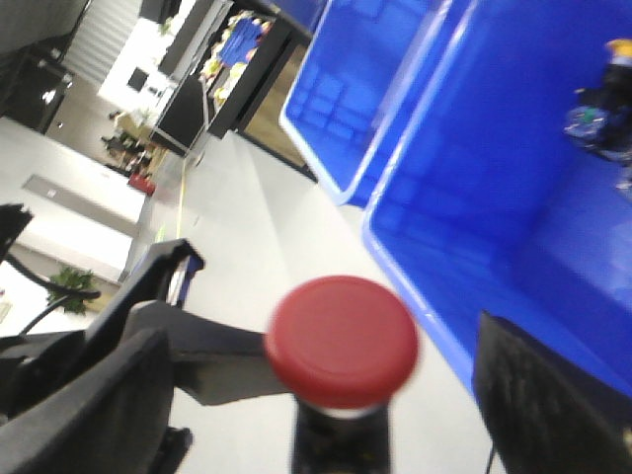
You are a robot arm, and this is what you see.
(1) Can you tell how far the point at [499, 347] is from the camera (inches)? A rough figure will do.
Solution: approximately 4 inches
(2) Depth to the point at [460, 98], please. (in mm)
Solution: approximately 399 millimeters
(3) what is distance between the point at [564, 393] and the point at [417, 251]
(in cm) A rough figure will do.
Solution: approximately 34 centimeters
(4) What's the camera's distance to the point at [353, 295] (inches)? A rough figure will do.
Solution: approximately 5 inches
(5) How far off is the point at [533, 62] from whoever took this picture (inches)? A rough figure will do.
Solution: approximately 16 inches
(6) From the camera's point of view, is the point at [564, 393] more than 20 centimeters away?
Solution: nope
